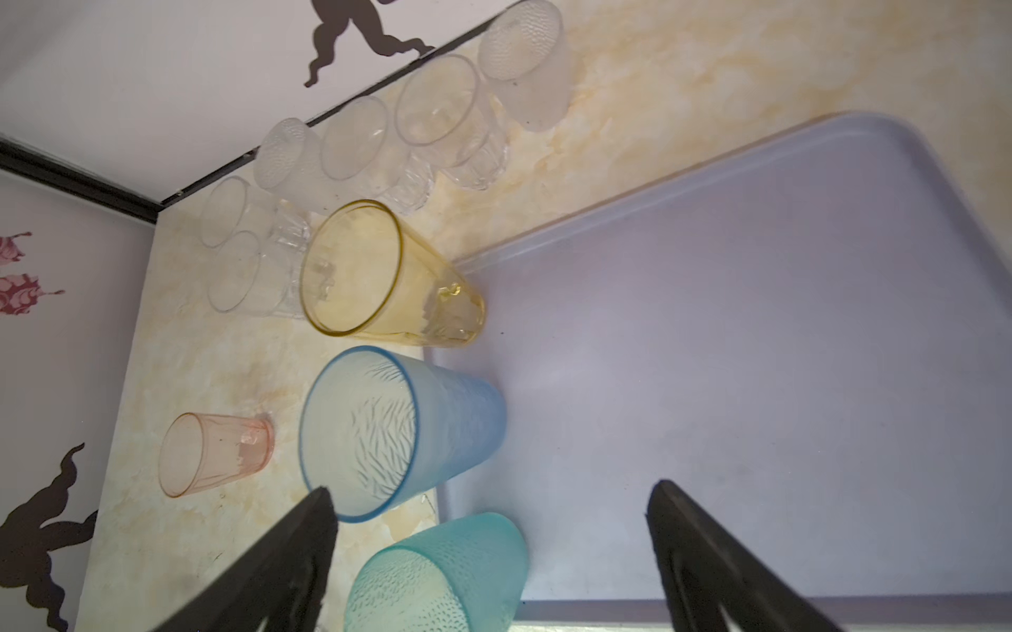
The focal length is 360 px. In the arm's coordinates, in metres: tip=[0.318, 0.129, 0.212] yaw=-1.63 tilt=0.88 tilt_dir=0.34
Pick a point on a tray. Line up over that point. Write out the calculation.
Tray: pixel (750, 334)
Where the gripper would land: (601, 453)
Gap right in the image ≈ 0.106 m
Gap up in the image ≈ 0.072 m
Image right, in the arm's axes = (cos(yaw), sin(yaw)) = (cos(-1.63), sin(-1.63)) = (-0.059, -0.998)
Image up, in the arm's axes = (-sin(yaw), cos(yaw)) = (0.998, -0.059)
Move = gap right * image right + gap up * image up = 0.106 * (-0.059, -0.998) + 0.072 * (0.998, -0.059) = (0.066, -0.110) m
Target = tip + move = (0.318, 0.129) + (0.066, -0.110) = (0.384, 0.019) m
Length of the move = sqrt(0.066^2 + (-0.110)^2) = 0.128 m
Lined up before moving (within 0.02 m)? 0.128 >= 0.02, so no
